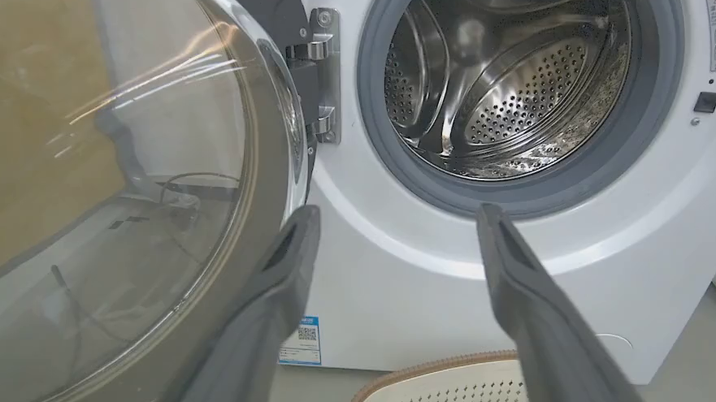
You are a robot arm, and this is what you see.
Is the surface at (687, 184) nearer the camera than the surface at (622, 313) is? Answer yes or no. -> yes
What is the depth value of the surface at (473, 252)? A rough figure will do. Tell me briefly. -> Depth: 50 cm.
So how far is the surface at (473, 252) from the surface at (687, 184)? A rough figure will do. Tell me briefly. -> It comes to 27 cm.
